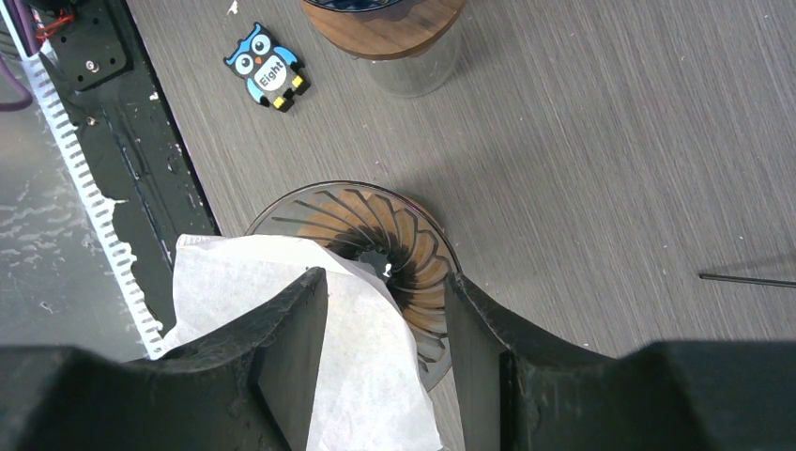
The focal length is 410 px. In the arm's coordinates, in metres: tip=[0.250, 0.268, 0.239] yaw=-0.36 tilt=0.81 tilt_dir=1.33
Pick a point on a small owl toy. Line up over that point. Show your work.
Small owl toy: pixel (264, 63)
Spot straight below the gripper: (397, 263)
Gap right in the image: about -0.138 m
Gap up in the image: about 0.152 m
Image right, in the arm's axes = (cos(yaw), sin(yaw)) = (cos(-0.36), sin(-0.36)) = (0.936, -0.352)
Image up, in the arm's axes = (-sin(yaw), cos(yaw)) = (0.352, 0.936)
Move = gap right * image right + gap up * image up = -0.138 * (0.936, -0.352) + 0.152 * (0.352, 0.936) = (-0.076, 0.191) m
Target = tip + move = (0.250, 0.268) + (-0.076, 0.191) = (0.174, 0.459) m
Distance to move = sqrt((-0.076)^2 + 0.191^2) = 0.206 m
Lined up before moving (within 0.02 m)? 0.206 >= 0.02, so no
